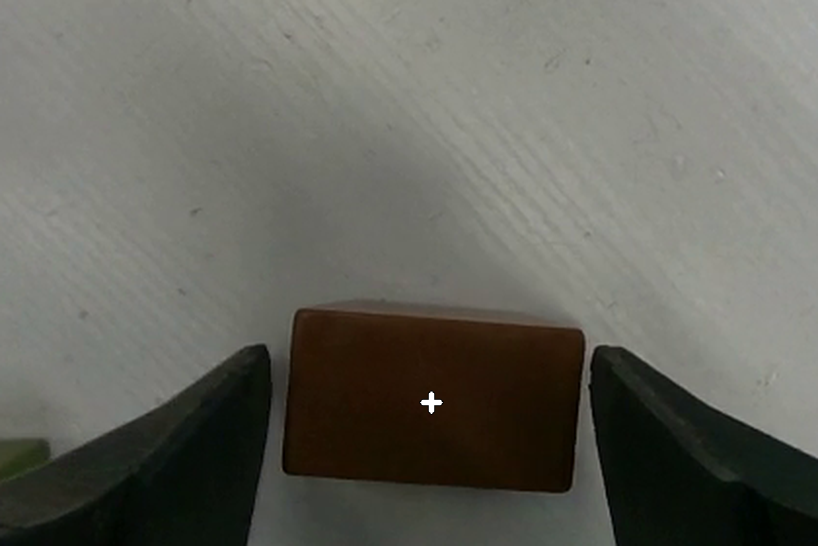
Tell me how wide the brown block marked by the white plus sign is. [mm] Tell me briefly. 30 millimeters
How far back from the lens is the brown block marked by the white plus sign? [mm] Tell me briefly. Approximately 132 millimeters.
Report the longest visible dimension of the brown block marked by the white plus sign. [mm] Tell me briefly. Roughly 50 millimeters at its longest.
